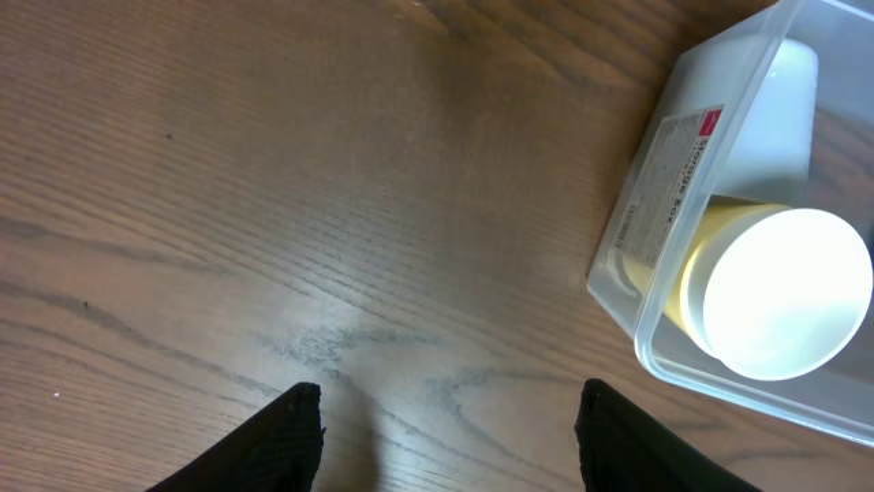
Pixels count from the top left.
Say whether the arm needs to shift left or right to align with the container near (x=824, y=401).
right
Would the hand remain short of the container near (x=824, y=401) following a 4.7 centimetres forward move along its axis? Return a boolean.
true
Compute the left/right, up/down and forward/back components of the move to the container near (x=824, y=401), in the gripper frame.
right: 19.9 centimetres; down: 10.0 centimetres; forward: 9.9 centimetres
